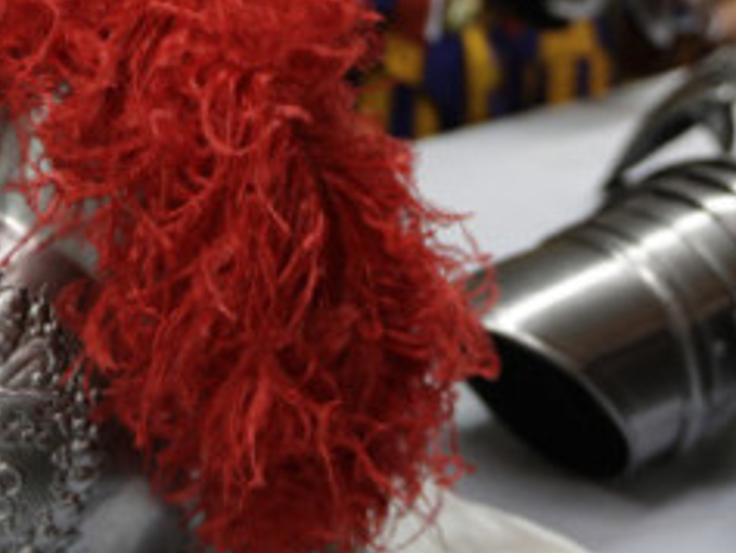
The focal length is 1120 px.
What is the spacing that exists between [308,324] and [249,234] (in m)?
0.06

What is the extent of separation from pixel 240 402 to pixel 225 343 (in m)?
0.03

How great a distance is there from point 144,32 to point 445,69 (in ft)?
5.53

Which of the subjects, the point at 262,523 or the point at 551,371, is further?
the point at 551,371

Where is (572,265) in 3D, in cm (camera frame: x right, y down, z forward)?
(13, -1, 77)

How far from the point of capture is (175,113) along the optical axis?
1.42 ft

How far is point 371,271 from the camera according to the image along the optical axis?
495 millimetres

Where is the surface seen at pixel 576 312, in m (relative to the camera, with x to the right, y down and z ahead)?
(0.12, 0.02, 0.72)

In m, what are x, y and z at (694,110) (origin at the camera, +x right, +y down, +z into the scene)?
(0.36, -0.19, 1.33)

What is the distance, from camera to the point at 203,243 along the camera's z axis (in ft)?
1.44

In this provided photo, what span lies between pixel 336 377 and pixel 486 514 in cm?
20

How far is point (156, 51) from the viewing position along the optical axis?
0.44m

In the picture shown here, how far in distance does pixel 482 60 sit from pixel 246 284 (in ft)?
5.80

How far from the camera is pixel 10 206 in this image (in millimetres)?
497

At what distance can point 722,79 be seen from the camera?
4.27ft

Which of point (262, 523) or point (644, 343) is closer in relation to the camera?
point (262, 523)

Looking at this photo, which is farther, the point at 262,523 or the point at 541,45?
the point at 541,45

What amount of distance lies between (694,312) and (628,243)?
0.06m

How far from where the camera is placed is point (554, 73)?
7.55 ft

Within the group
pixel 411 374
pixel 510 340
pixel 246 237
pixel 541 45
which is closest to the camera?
pixel 246 237

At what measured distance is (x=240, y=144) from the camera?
0.43 m

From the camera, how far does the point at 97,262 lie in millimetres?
481

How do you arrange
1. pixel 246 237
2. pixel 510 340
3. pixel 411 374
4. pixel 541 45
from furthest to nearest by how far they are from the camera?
pixel 541 45, pixel 510 340, pixel 411 374, pixel 246 237
